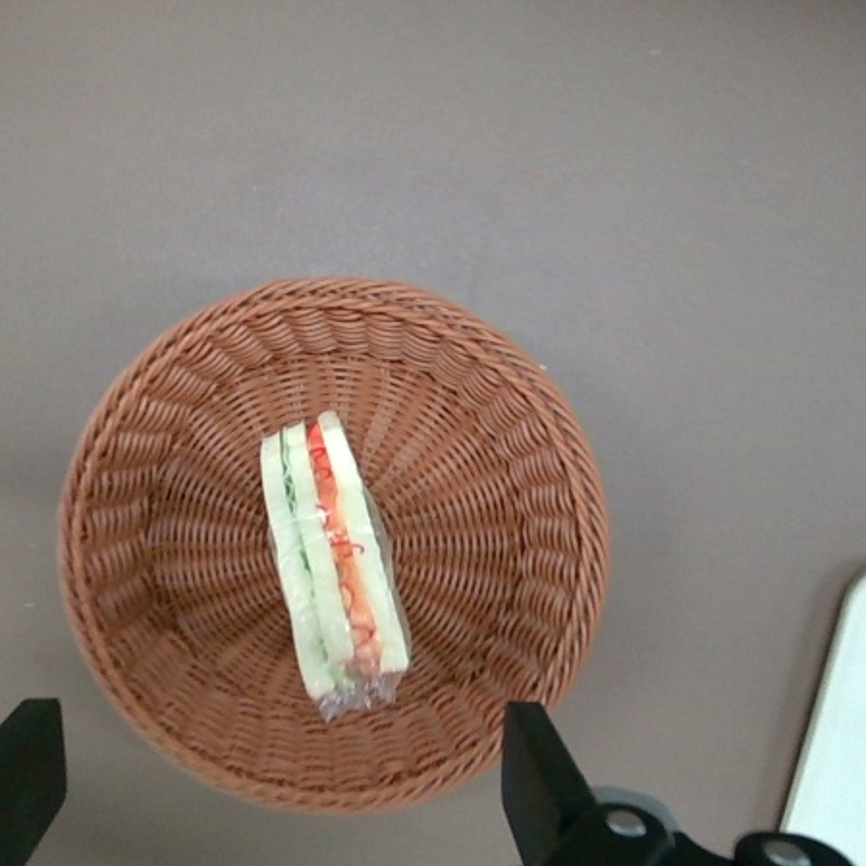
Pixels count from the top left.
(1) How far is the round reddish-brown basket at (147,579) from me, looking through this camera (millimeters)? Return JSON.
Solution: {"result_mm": 442}
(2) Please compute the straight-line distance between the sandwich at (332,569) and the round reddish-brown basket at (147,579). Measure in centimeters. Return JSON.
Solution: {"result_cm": 14.4}
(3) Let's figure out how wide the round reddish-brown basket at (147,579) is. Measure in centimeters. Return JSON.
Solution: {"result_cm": 29.0}
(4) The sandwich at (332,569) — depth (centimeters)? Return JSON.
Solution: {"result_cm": 35.1}
